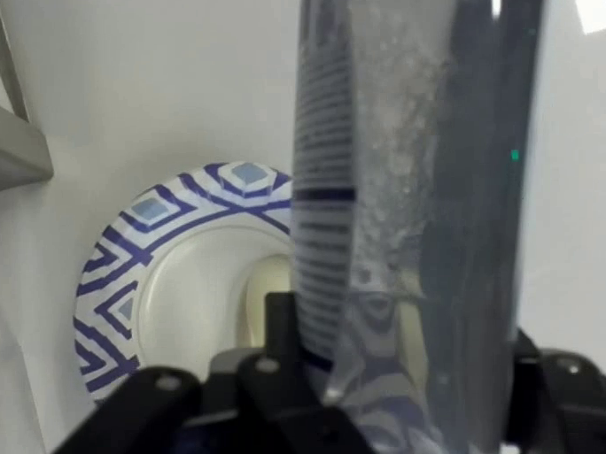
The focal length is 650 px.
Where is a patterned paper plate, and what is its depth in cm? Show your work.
Position in the image: (179, 249)
Edges: (97, 400), (245, 162)
Span in the image = sqrt((245 - 97)**2 + (400 - 162)**2) = 280 px
True span ~ 13.2 cm
Depth = focal length * true span / span in the image = 650 * 13.2 / 280 = 30.6 cm
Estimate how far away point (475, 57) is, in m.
0.122
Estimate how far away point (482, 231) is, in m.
0.127
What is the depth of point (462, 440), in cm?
13.6
